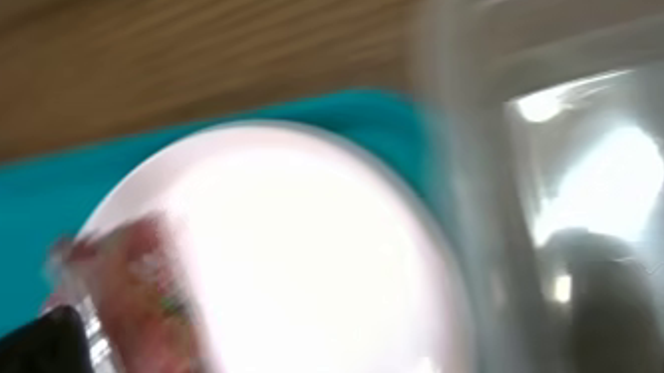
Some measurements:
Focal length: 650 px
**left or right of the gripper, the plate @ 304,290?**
left

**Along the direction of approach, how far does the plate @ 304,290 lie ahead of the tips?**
14.5 centimetres

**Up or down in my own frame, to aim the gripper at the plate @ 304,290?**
down

